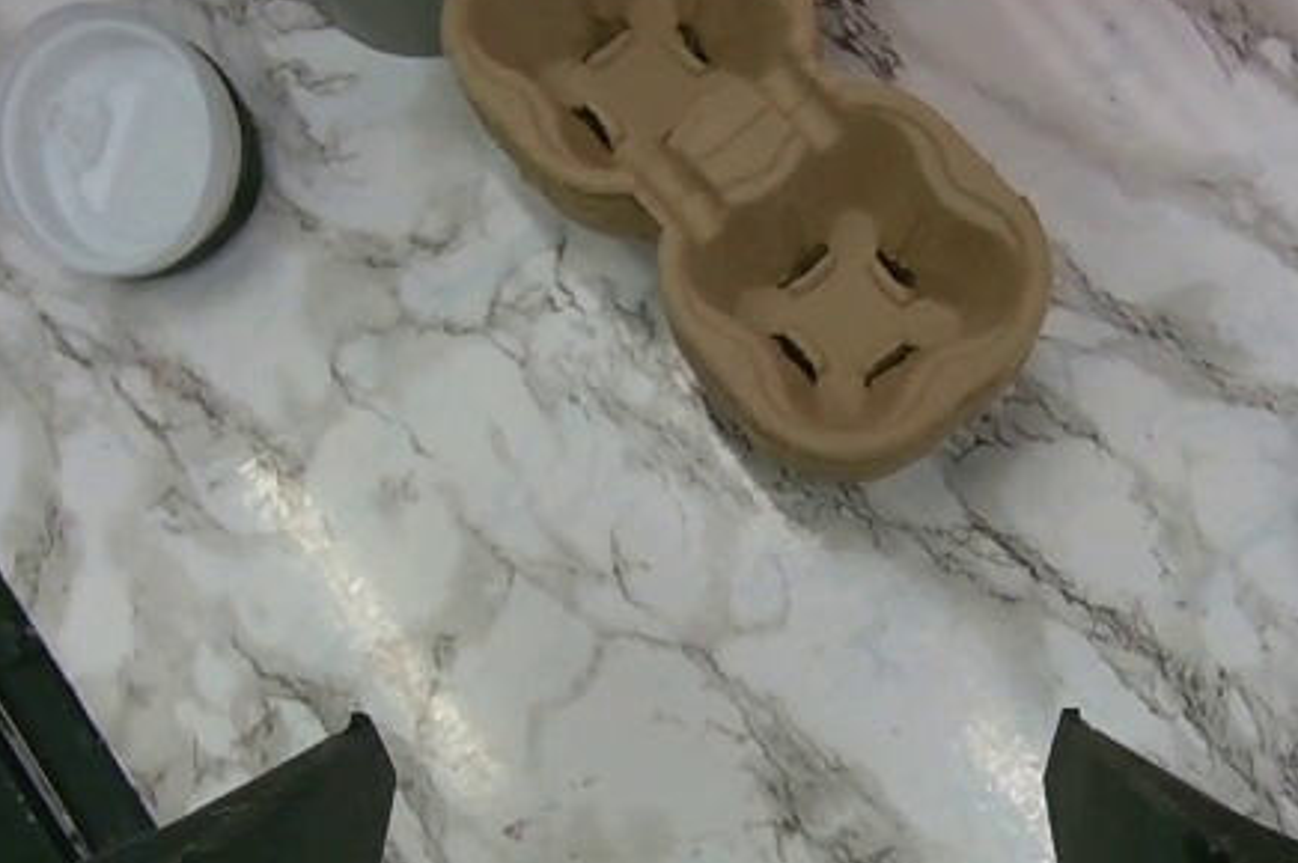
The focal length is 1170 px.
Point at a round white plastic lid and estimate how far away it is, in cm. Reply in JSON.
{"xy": [114, 141], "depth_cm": 42.3}
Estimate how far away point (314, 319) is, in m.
0.437
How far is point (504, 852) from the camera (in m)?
0.411
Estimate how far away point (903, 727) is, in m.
0.404
